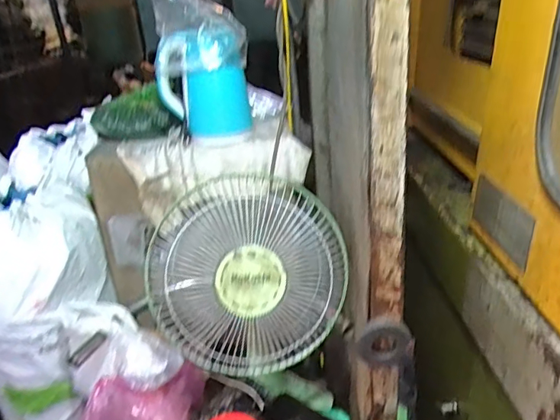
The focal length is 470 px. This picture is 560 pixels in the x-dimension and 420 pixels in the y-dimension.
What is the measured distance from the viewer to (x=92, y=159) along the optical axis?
1125 millimetres

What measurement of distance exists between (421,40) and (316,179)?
48.4cm

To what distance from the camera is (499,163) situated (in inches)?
28.55

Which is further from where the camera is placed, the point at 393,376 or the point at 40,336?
the point at 40,336

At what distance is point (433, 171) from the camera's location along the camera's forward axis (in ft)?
3.627

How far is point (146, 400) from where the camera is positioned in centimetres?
87.1

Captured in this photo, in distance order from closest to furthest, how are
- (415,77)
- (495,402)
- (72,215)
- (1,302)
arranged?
(495,402), (1,302), (72,215), (415,77)

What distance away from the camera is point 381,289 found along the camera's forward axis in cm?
57.6

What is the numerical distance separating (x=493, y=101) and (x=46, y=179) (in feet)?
3.504

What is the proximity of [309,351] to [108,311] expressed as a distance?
45.7 centimetres

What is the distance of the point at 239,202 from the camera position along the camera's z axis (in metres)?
0.826

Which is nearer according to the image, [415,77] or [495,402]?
[495,402]

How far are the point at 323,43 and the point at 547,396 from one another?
854mm

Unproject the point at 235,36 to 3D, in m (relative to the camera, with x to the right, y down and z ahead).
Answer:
(-0.098, -0.382, 1.045)

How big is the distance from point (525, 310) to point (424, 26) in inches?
35.55

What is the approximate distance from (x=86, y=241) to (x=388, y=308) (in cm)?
83.7

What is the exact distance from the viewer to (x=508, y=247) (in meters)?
0.696

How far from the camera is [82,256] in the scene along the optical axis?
1133mm

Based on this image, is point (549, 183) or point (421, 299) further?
point (421, 299)

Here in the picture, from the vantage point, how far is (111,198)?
3.796ft

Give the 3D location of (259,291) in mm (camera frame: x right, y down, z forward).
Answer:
(-34, 133, 779)

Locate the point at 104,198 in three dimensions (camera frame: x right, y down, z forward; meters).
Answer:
(-0.426, -0.027, 1.153)

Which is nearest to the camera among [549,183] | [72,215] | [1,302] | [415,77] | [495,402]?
[549,183]
